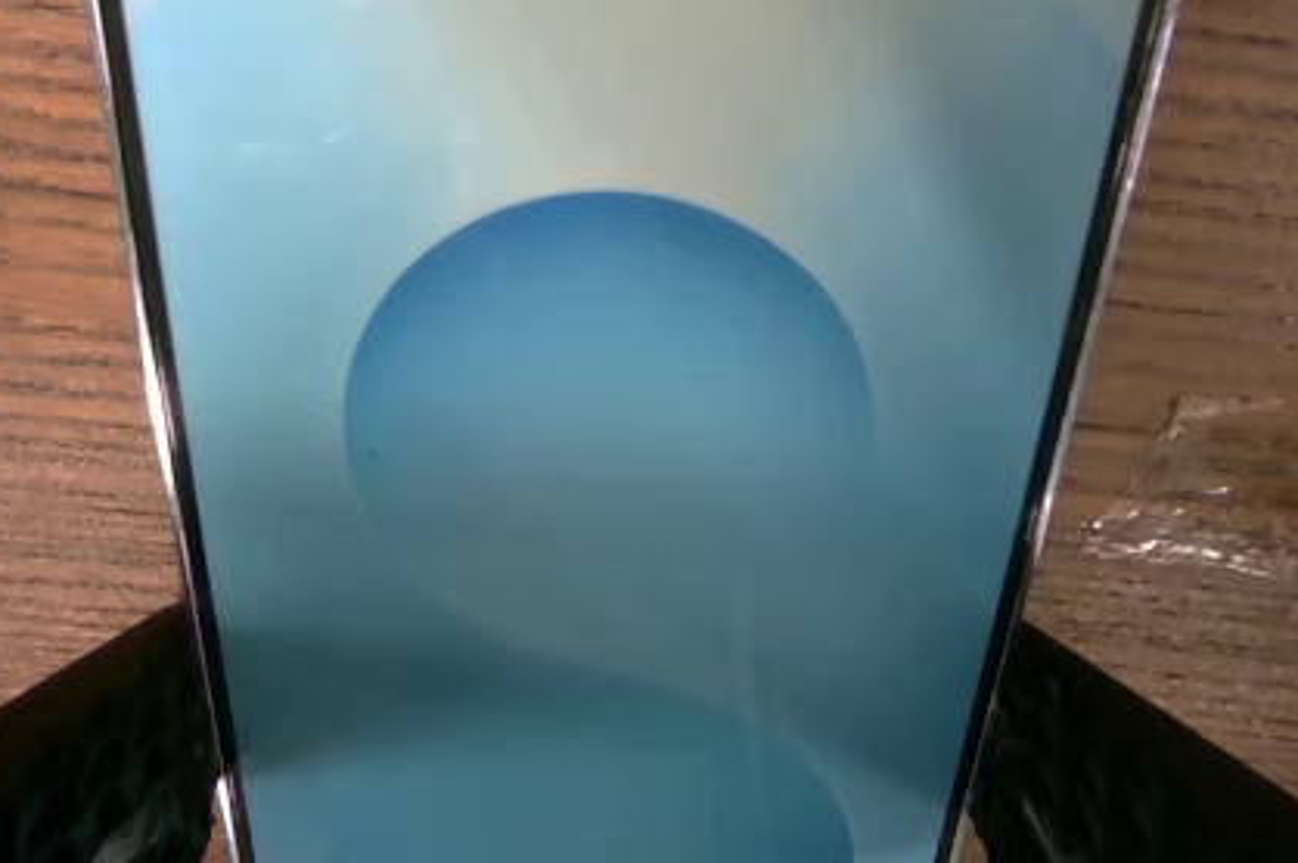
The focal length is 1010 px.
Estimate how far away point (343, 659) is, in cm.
8.3
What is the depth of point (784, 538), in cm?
7.9
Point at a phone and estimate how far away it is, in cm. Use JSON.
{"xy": [628, 72], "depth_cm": 6.5}
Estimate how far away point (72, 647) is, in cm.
9.8
